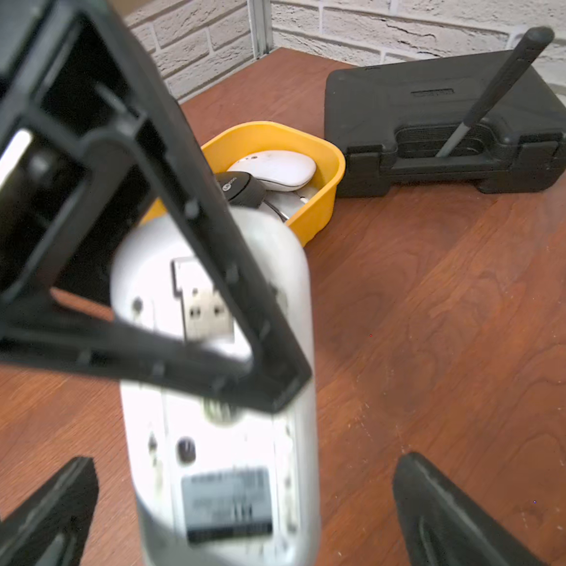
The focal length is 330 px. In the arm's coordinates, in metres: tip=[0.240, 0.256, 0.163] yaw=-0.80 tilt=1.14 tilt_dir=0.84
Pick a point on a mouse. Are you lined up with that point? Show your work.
Mouse: pixel (226, 456)
Spot straight below the gripper: (249, 475)
Error right in the picture ≈ -0.004 m
Error up in the picture ≈ 0.002 m
Picture right, in the arm's axes = (cos(yaw), sin(yaw)) = (cos(-0.80), sin(-0.80)) = (0.697, -0.717)
Picture up, in the arm's axes = (-sin(yaw), cos(yaw)) = (0.717, 0.697)
Move = error right × picture right + error up × picture up = -0.004 × (0.697, -0.717) + 0.002 × (0.717, 0.697) = (-0.001, 0.004) m
Target = tip + move = (0.240, 0.256) + (-0.001, 0.004) = (0.239, 0.260) m
Distance to move = √((-0.001)² + 0.004²) = 0.004 m
Lined up (within 0.02 m)? 0.004 < 0.02, so yes
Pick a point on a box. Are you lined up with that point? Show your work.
Box: pixel (322, 202)
Spot straight below the gripper: (249, 475)
Error right in the picture ≈ 0.055 m
Error up in the picture ≈ 0.239 m
Picture right, in the arm's axes = (cos(yaw), sin(yaw)) = (cos(-0.80), sin(-0.80)) = (0.697, -0.717)
Picture up, in the arm's axes = (-sin(yaw), cos(yaw)) = (0.717, 0.697)
Move = error right × picture right + error up × picture up = 0.055 × (0.697, -0.717) + 0.239 × (0.717, 0.697) = (0.210, 0.127) m
Target = tip + move = (0.240, 0.256) + (0.210, 0.127) = (0.450, 0.383) m
Distance to move = √(0.210² + 0.127²) = 0.245 m
Lined up (within 0.02 m)? 0.245 ≥ 0.02, so no
